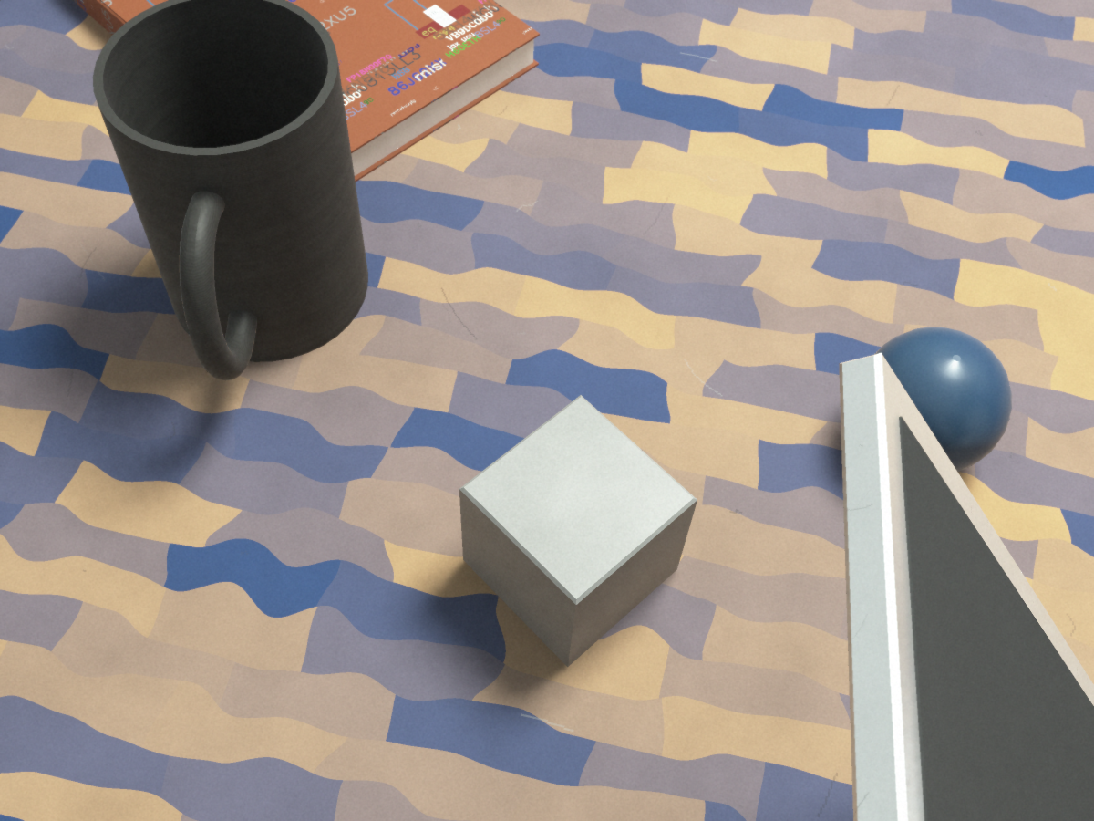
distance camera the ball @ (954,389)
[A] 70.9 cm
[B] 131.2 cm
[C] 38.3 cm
C

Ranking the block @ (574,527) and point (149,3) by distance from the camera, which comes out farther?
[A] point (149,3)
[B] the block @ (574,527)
A

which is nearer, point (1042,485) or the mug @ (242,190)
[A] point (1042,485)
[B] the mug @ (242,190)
B

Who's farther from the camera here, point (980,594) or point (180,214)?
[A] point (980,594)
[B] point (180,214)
B

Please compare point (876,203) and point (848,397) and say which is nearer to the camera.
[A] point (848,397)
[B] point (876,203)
A

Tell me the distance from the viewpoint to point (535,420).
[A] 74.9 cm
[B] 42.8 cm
B

